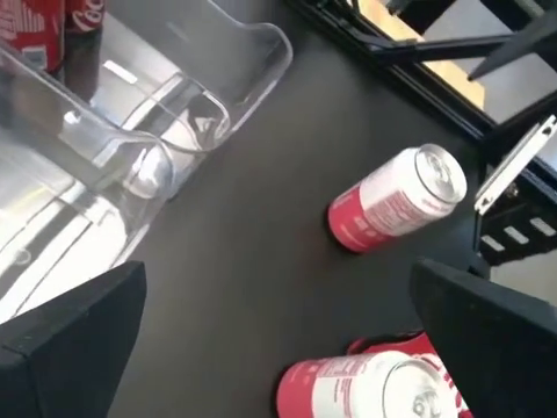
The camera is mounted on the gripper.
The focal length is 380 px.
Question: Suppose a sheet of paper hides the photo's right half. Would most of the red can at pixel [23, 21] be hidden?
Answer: no

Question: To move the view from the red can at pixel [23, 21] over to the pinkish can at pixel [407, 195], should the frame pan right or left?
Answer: right

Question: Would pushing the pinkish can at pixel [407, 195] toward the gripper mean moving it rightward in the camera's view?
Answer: no

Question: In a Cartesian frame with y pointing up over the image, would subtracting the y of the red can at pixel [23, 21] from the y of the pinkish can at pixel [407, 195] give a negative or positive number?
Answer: negative

